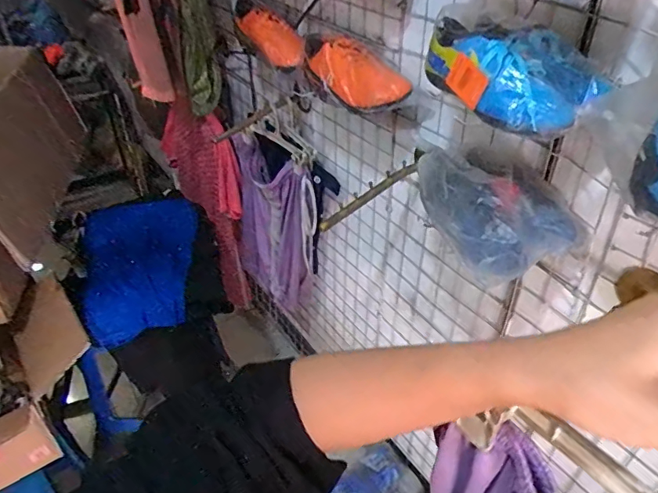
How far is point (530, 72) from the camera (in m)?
0.508
